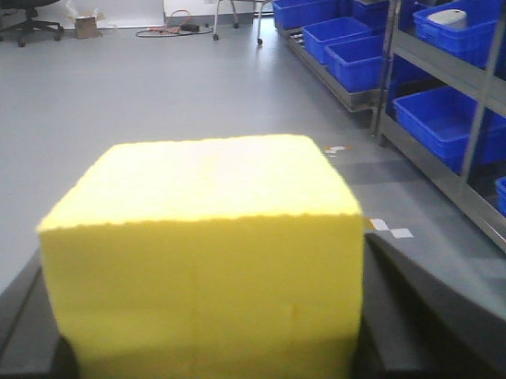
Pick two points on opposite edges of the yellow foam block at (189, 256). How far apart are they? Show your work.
True size ≈ 5.4 cm
Opposite edges: (41, 256), (363, 256)
Size in pixels = 363 − 41 = 322 px
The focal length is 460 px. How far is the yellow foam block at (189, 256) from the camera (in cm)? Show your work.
Distance from the camera = focal length × true size / size in pixels = 460 × 5.4 / 322 = 7.7 cm
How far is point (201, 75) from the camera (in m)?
3.283
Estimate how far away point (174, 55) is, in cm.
376.4
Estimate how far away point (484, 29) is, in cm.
157.9
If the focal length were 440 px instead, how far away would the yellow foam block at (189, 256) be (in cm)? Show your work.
Distance from the camera = focal length × true size / size in pixels = 440 × 5.4 / 322 = 7.4 cm
